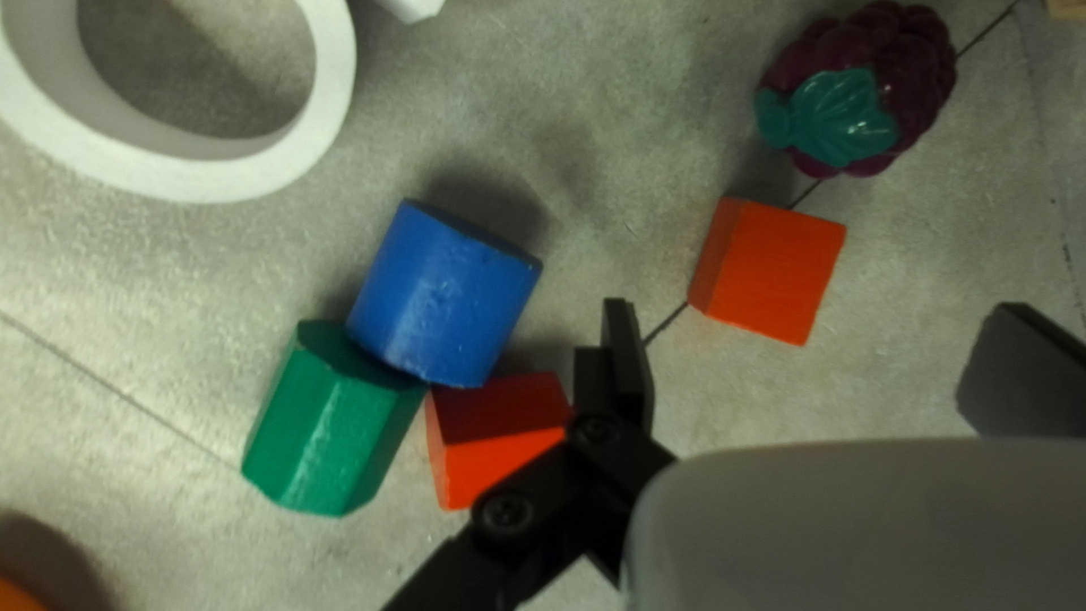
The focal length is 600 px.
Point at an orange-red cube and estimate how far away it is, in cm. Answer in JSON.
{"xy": [770, 272], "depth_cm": 18.7}
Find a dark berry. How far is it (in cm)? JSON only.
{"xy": [859, 90], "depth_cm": 16.3}
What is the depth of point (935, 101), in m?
0.171
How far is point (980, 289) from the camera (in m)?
0.274
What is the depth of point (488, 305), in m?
0.162
